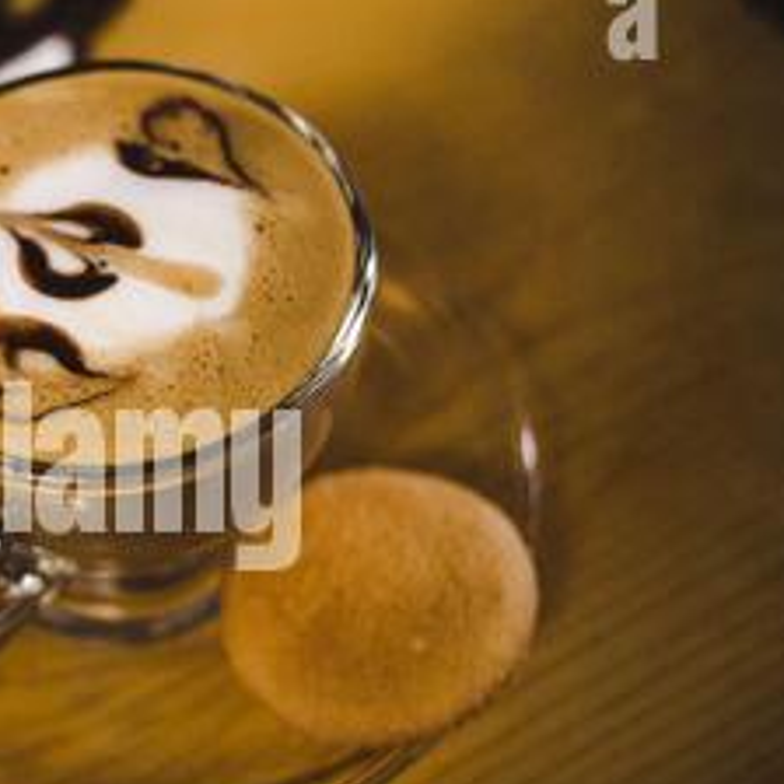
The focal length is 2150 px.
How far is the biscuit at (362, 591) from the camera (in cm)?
34.3
